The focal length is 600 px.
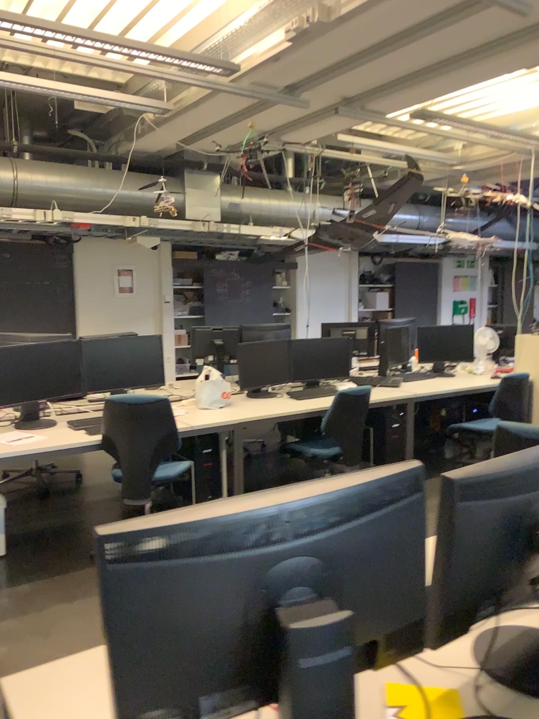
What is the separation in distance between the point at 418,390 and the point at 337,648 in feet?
13.4

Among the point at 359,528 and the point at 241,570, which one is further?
the point at 359,528

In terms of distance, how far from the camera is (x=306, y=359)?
4.91m

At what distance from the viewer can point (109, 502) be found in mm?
4148

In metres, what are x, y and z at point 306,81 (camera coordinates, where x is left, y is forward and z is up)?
(-0.22, 3.71, 1.71)

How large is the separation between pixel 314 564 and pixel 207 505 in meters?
0.19

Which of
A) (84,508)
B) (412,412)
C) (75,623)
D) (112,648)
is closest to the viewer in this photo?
(112,648)

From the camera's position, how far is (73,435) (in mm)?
3420

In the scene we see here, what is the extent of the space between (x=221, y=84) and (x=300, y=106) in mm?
673

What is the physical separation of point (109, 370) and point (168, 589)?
10.7ft

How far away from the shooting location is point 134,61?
3258mm

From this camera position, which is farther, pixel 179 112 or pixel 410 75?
pixel 179 112

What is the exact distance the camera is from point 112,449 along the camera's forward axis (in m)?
3.21

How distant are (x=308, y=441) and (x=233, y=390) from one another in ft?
2.20

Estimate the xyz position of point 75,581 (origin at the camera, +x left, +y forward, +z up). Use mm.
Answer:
(1028, 3154, -1181)

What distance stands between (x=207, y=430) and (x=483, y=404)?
2.46 m

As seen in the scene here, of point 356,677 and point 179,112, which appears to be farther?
point 179,112

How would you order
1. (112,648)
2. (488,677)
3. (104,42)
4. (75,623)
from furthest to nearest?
(104,42) > (75,623) > (488,677) > (112,648)

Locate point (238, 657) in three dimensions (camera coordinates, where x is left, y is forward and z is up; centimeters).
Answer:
(5, 89, -45)

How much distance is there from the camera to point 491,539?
1176mm

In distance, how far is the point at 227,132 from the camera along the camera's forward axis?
16.1 ft

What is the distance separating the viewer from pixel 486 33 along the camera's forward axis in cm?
297

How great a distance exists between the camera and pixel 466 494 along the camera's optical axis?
1137 mm
